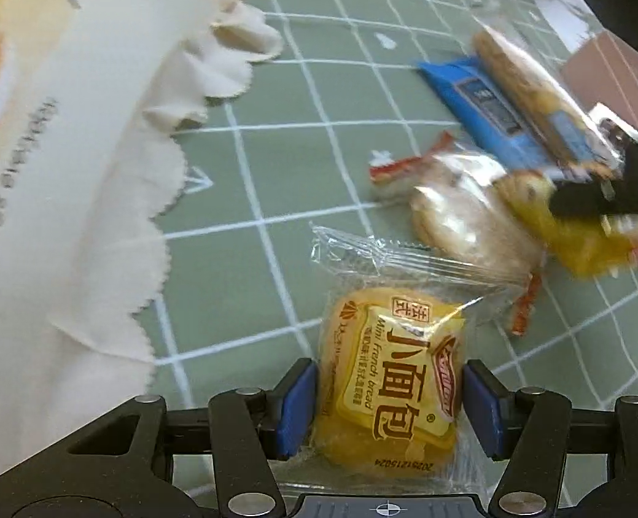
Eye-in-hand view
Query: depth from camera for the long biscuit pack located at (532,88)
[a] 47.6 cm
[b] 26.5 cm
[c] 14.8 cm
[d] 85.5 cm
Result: b
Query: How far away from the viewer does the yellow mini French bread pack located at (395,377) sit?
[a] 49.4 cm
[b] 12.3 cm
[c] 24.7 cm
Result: b
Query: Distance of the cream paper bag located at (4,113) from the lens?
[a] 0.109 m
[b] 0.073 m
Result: a
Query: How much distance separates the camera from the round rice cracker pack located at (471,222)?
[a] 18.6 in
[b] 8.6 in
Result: b
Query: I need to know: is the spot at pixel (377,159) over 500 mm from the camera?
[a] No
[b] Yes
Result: a
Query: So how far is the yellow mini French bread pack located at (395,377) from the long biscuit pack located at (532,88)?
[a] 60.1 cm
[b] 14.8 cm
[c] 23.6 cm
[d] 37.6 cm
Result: c
